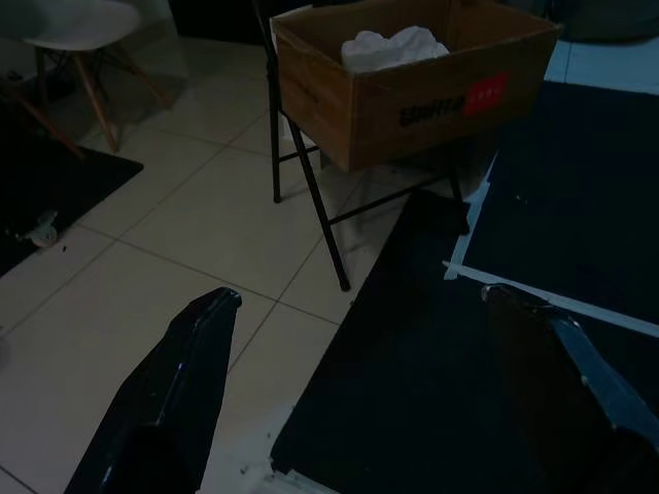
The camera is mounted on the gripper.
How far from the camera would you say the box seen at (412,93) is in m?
0.690 m.
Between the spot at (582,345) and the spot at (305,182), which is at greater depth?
The spot at (305,182).
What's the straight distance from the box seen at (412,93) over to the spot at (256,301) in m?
0.620 m.
